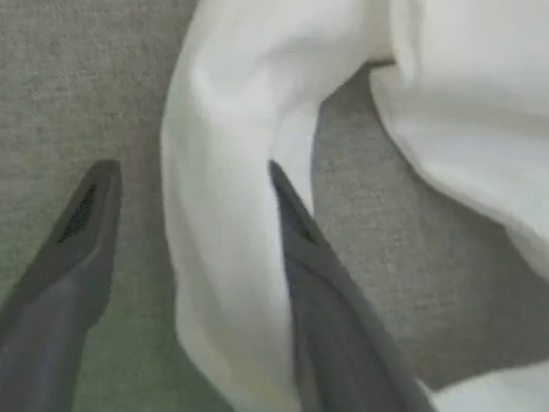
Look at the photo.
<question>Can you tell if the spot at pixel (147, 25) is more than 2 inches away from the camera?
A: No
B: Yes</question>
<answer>B</answer>
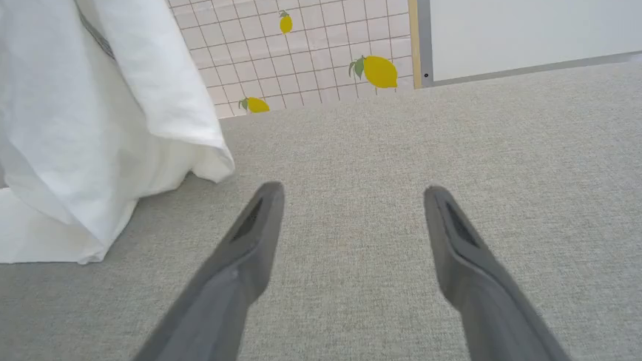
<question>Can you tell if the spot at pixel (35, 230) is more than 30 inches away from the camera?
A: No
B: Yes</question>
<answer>A</answer>
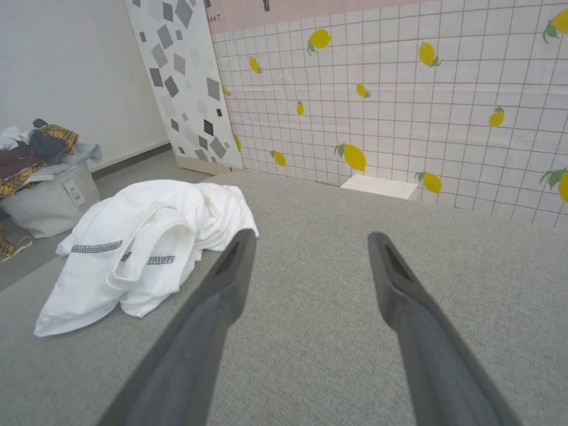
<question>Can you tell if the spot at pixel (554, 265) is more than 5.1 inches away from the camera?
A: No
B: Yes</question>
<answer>B</answer>
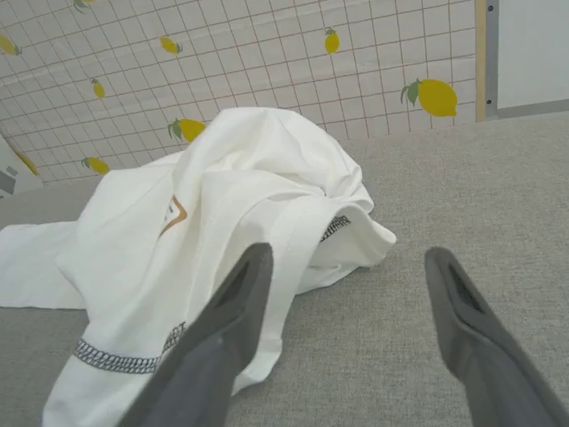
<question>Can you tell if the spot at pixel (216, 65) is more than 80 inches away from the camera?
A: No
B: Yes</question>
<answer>A</answer>
